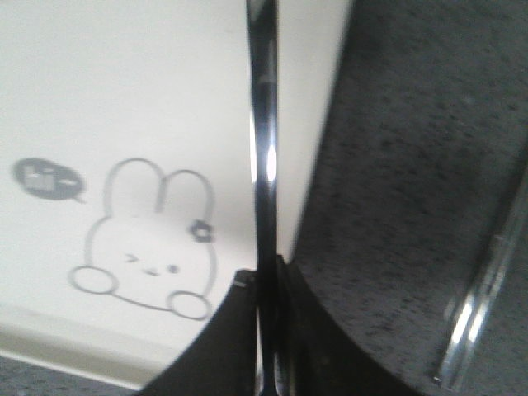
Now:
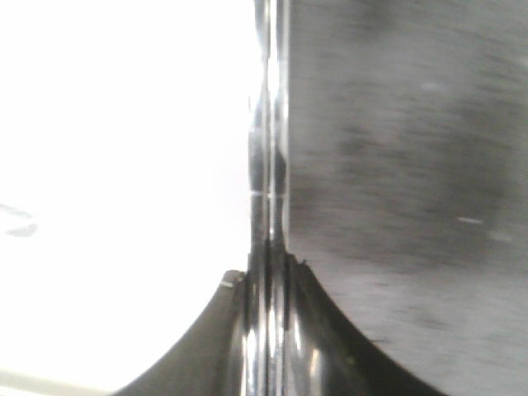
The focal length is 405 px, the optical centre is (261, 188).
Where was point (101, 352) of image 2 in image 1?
[122, 319]
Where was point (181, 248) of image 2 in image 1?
[219, 222]
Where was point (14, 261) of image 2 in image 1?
[47, 221]
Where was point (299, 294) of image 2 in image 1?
on the gripper
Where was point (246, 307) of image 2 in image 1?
on the gripper
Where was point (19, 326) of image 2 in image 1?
[41, 286]
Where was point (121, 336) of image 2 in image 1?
[145, 303]
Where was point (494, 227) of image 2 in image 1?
[499, 229]
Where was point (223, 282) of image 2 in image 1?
on the gripper
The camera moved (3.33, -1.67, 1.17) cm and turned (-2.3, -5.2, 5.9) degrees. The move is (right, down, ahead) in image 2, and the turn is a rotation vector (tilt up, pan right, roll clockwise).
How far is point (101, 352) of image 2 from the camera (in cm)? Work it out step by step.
In image 1: (122, 319)
Lens distortion: small
Corrected for the turn = (122, 319) rotated by (2.3, 5.2, -5.9) degrees = (176, 309)
Disparity in x = 176 - 101 = 75 px
Pixels from centre = 176 - 261 = -85 px
Depth = (focal length · move right - pixels from centre · move ahead) / disparity = (405 · 3.33 - (-85) · 1.17) / 75 = (1348.65 - (-99.45)) / 75 = 1448.1 / 75 = 19.3 cm
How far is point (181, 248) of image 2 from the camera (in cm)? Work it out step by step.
In image 1: (219, 222)
Lens distortion: small
Corrected for the turn = (219, 222) rotated by (2.3, 5.2, -5.9) degrees = (259, 208)
Disparity in x = 259 - 181 = 78 px
Pixels from centre = 259 - 261 = -2 px
Depth = (focal length · move right - pixels from centre · move ahead) / disparity = (405 · 3.33 - (-2) · 1.17) / 78 = (1348.65 - (-2.34)) / 78 = 1350.99 / 78 = 17.3 cm
